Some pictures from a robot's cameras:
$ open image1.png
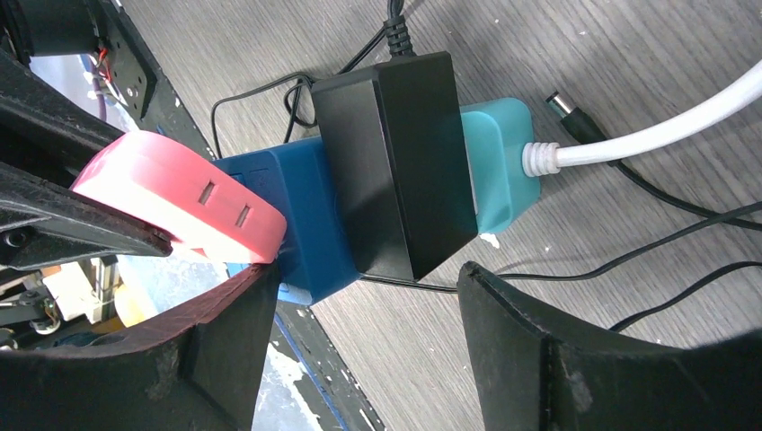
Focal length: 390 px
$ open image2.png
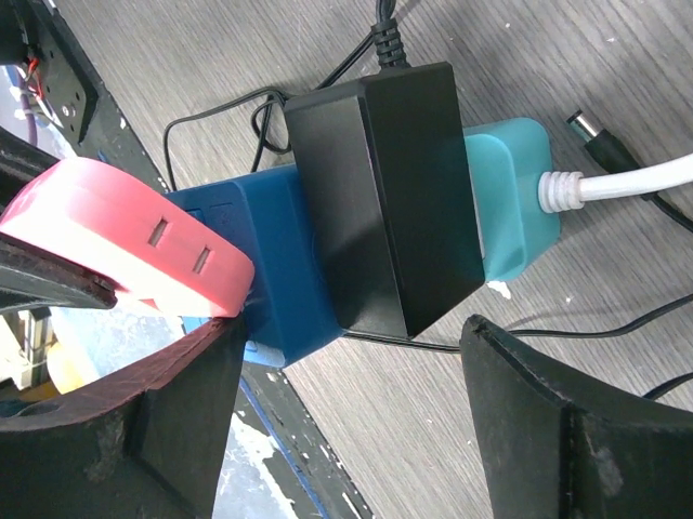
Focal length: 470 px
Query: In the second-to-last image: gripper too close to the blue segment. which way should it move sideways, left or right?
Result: Left
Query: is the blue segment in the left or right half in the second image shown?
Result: Right
